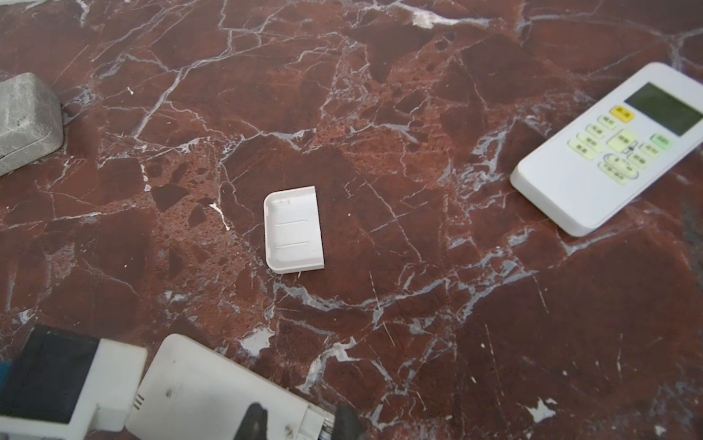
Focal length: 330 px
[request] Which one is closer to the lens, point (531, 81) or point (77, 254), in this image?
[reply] point (77, 254)
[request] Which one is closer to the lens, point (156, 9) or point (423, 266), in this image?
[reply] point (423, 266)
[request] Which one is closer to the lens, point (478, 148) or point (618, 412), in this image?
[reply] point (618, 412)
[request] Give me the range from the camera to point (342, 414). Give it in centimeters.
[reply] about 8.3 centimeters
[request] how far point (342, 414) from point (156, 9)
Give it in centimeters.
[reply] about 42.5 centimeters
